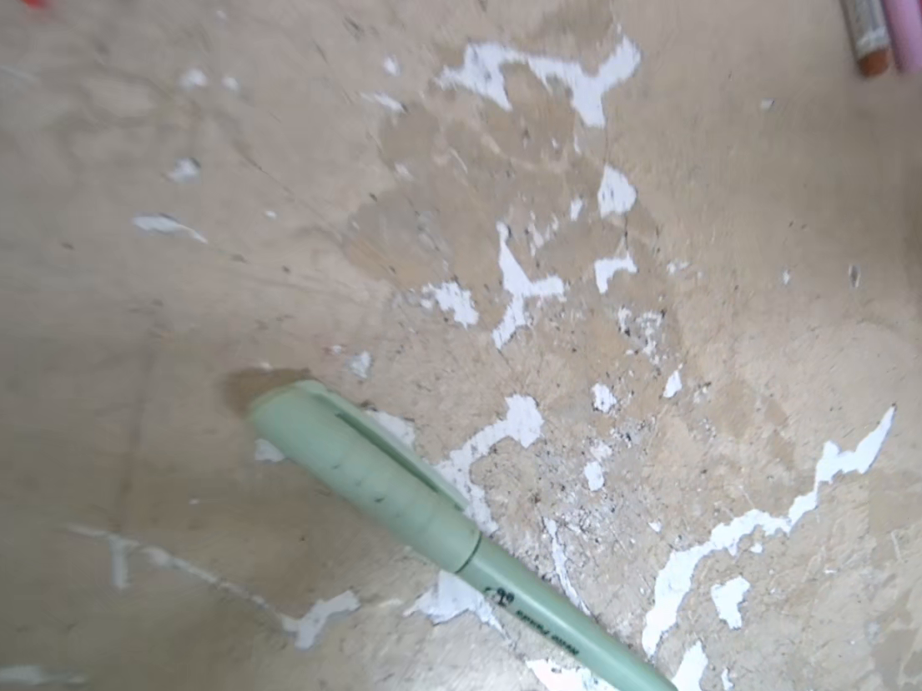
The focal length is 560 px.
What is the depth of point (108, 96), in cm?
11.8
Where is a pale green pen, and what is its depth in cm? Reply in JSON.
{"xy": [442, 542], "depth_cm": 14.1}
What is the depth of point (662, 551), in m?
0.173
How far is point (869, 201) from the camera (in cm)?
22.6
